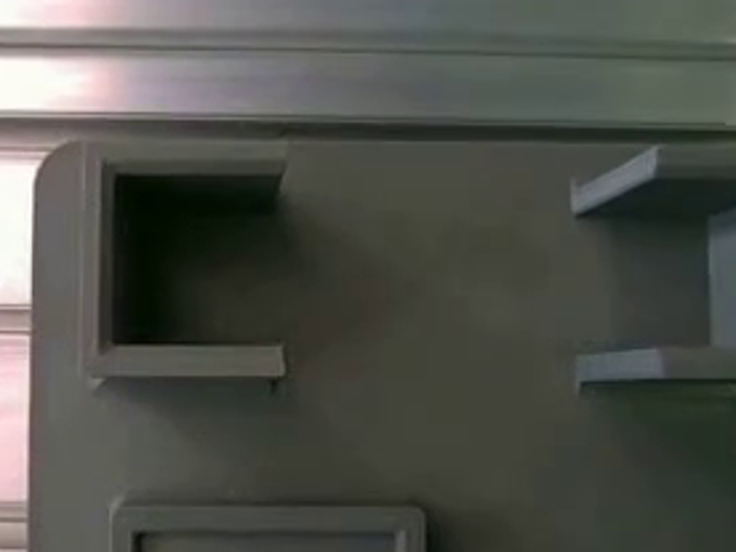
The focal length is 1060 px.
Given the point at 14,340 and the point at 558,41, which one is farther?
the point at 558,41

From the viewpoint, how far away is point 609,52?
23.3cm

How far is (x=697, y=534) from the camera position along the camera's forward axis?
0.218 meters

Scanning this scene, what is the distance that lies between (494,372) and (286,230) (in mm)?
50

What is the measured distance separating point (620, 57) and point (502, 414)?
80mm

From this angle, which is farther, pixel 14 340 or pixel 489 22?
pixel 489 22

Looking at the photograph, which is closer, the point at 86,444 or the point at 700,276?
the point at 86,444

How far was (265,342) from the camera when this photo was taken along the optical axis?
0.208 metres

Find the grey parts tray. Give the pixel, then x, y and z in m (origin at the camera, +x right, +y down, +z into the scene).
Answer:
(510, 433), at (0.027, 0.031, 0.214)

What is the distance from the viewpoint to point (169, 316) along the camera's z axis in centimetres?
20.5

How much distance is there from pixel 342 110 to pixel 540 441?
7.8 centimetres

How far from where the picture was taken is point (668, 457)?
21.9 cm

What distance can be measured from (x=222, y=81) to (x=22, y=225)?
51 mm

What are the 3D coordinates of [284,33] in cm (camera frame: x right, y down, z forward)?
(-1.8, -5.1, 22.2)

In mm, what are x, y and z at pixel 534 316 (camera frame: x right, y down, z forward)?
(32, 8, 217)

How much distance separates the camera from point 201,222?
0.680 ft

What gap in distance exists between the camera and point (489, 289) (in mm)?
216

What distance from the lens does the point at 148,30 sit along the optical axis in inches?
8.59
